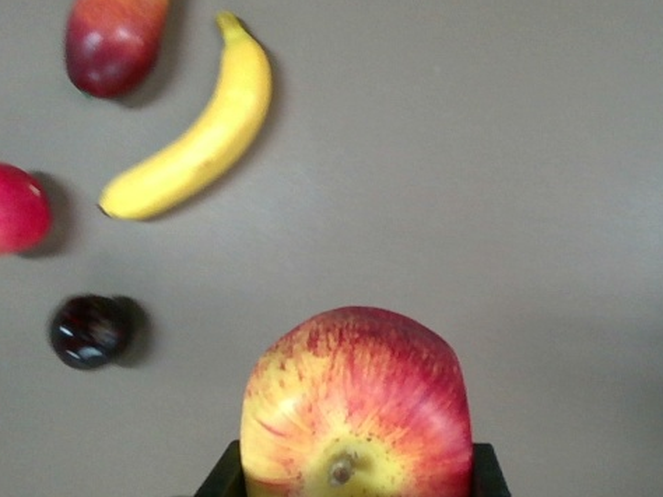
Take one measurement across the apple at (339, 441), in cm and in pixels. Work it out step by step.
Real size ≈ 5.9 cm
Edges: (241, 441), (472, 441)
Size in the image = 472 − 241 = 231 px
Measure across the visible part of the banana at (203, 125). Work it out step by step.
Real size ≈ 16.8 cm
Edges: (143, 219), (257, 43)
Size in the image = √((257 − 143)² + (219 − 43)²) = 210 px
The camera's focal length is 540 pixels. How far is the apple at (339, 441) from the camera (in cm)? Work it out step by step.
Depth = focal length × real size ÷ size in the image = 540 × 5.9 ÷ 231 = 13.8 cm
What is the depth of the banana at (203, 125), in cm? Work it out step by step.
Depth = focal length × real size ÷ size in the image = 540 × 16.8 ÷ 210 = 43.2 cm
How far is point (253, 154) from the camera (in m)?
0.450
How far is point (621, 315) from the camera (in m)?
0.430
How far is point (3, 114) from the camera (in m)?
0.465
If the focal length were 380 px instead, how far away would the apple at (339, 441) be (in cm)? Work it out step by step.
Depth = focal length × real size ÷ size in the image = 380 × 5.9 ÷ 231 = 9.7 cm
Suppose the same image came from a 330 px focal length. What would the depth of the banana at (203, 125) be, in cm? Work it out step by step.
Depth = focal length × real size ÷ size in the image = 330 × 16.8 ÷ 210 = 26.4 cm
